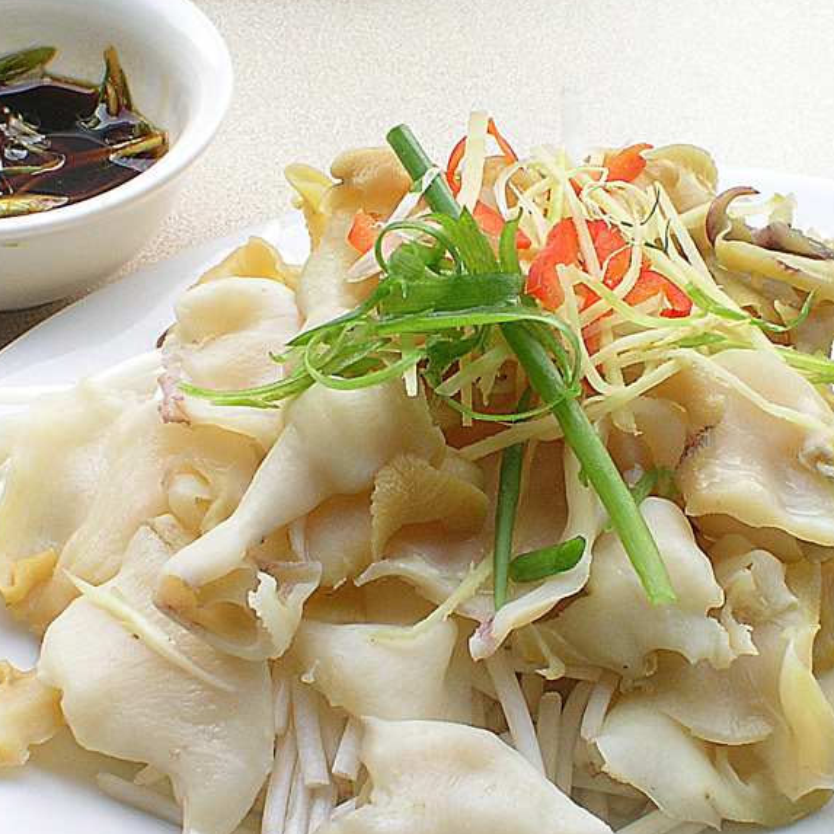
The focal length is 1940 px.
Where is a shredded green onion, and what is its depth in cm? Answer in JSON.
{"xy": [545, 373], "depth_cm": 36.3}
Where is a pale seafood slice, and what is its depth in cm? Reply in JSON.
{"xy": [444, 830], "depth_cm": 33.9}
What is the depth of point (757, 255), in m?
0.40
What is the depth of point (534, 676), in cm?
37.8
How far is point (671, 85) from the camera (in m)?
0.64
